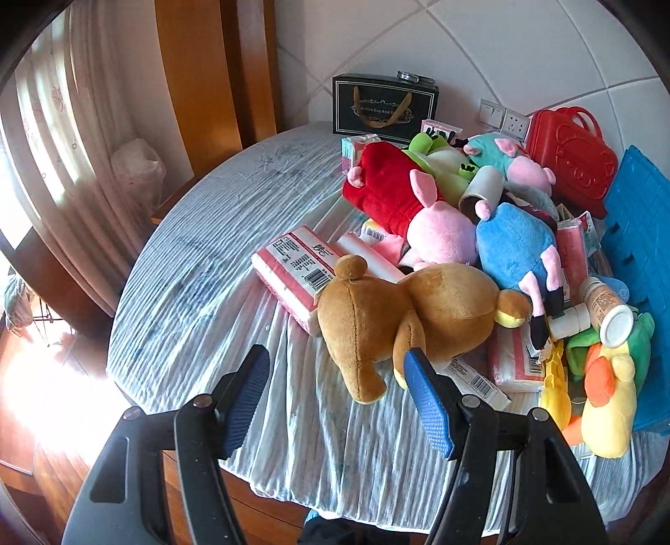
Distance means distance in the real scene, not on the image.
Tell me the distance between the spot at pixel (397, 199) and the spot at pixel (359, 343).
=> Measured in 3D, the distance from the spot at pixel (397, 199) to the spot at pixel (359, 343) is 6.6 inches.
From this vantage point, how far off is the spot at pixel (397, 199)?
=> From where the picture was taken, the spot at pixel (397, 199) is about 10.5 inches away.
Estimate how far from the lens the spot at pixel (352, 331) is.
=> The spot at pixel (352, 331) has a depth from the camera of 7.2 inches.
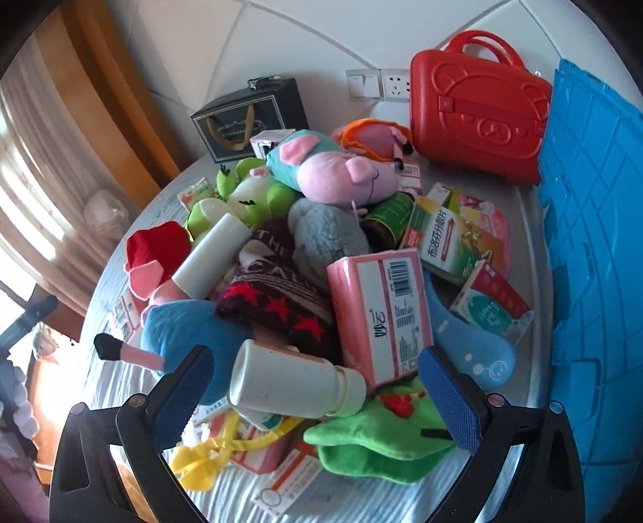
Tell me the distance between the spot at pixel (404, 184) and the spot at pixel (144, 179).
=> Measured in 3D, the distance from the spot at pixel (404, 184) to the spot at pixel (144, 179) is 35.2 inches.
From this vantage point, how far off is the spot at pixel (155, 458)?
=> From where the picture was taken, the spot at pixel (155, 458) is about 1.6 inches away.
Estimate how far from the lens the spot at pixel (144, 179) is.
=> The spot at pixel (144, 179) has a depth from the camera of 28.2 inches.
